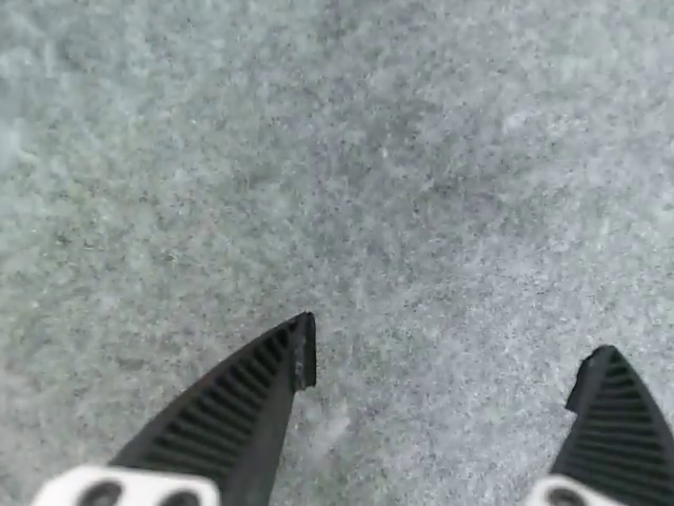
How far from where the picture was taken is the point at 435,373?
0.163 meters

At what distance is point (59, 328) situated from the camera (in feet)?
0.513

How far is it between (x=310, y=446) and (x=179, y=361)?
0.052m

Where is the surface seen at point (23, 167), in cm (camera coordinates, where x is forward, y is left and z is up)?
(15.4, 10.5, 2.8)

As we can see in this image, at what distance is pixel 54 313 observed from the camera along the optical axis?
0.513 feet

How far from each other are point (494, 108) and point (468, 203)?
0.033 meters

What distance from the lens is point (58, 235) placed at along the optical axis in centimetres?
15.5

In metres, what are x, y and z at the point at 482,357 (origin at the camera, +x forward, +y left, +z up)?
(0.164, -0.047, -0.036)

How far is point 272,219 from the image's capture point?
15.8cm

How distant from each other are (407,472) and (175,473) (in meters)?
0.107

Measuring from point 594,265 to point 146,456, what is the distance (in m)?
0.148

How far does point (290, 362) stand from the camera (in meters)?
0.115

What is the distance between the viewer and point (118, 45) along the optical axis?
15.4cm

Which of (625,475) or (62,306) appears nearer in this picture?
(625,475)

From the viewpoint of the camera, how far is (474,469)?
0.541ft

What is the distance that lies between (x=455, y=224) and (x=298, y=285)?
57mm

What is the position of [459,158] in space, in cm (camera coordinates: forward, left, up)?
(16.0, -3.8, 3.2)

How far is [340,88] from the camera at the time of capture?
6.21 inches

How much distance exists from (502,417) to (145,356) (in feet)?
0.403

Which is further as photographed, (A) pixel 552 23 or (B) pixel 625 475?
(A) pixel 552 23
